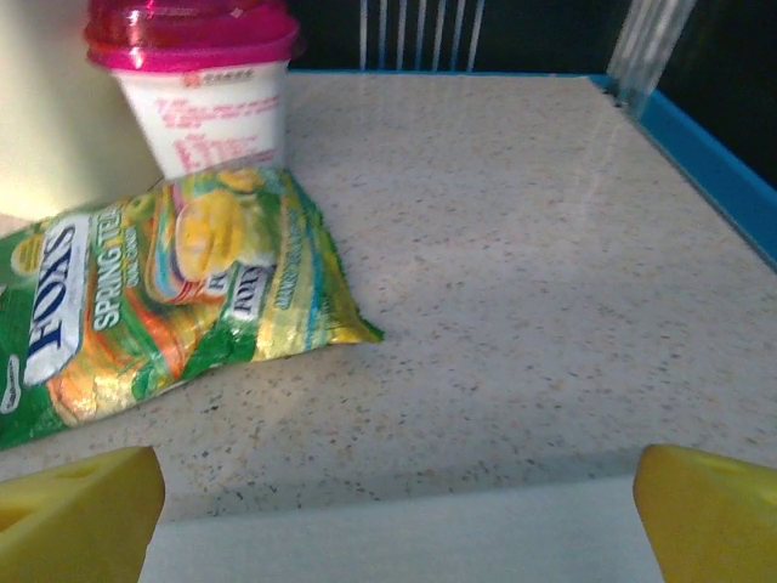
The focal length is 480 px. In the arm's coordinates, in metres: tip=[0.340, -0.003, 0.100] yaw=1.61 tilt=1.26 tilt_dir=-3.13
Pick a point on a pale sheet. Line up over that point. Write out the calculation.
Pale sheet: pixel (389, 547)
Going straight down, the gripper lands: below the picture
Gap right in the picture ≈ 0.003 m
Gap up in the picture ≈ 0.015 m
Picture right, in the arm's axes = (cos(yaw), sin(yaw)) = (cos(1.61), sin(1.61)) = (-0.039, 0.999)
Picture up, in the arm's axes = (-sin(yaw), cos(yaw)) = (-0.999, -0.039)
Move = gap right × picture right + gap up × picture up = 0.003 × (-0.039, 0.999) + 0.015 × (-0.999, -0.039) = (-0.015, 0.002) m
Goal = tip + move = (0.340, -0.003) + (-0.015, 0.002) = (0.325, -0.001) m
Distance to move = √((-0.015)² + 0.002²) = 0.015 m
Lined up before moving (within 0.02 m)? 0.015 < 0.02, so yes
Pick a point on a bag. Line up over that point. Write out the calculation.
Bag: pixel (158, 305)
Going straight down, the gripper lands: below the picture
Gap right in the picture ≈ -0.091 m
Gap up in the picture ≈ 0.092 m
Picture right, in the arm's axes = (cos(yaw), sin(yaw)) = (cos(1.61), sin(1.61)) = (-0.039, 0.999)
Picture up, in the arm's axes = (-sin(yaw), cos(yaw)) = (-0.999, -0.039)
Move = gap right × picture right + gap up × picture up = -0.091 × (-0.039, 0.999) + 0.092 × (-0.999, -0.039) = (-0.088, -0.094) m
Goal = tip + move = (0.340, -0.003) + (-0.088, -0.094) = (0.252, -0.097) m
Distance to move = √((-0.088)² + (-0.094)²) = 0.129 m
Lined up before moving (within 0.02 m)? 0.129 ≥ 0.02, so no
